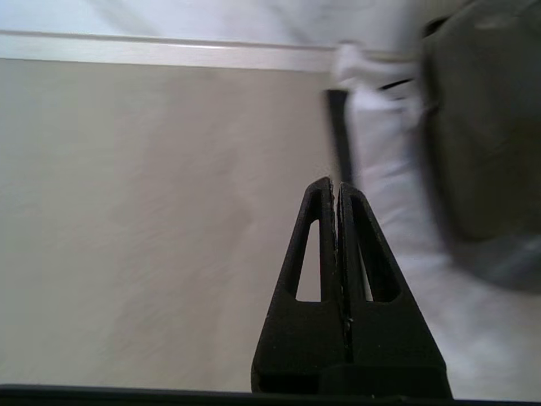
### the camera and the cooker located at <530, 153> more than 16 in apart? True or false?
False

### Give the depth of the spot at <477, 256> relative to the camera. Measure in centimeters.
Close to 36.8 cm.

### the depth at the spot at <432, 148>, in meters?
Depth: 0.427 m.

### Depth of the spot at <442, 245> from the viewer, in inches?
Maybe 16.5 in.

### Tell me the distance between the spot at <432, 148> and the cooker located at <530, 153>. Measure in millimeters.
About 130 mm, straight-line.

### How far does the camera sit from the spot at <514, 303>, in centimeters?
38.5 cm or so.

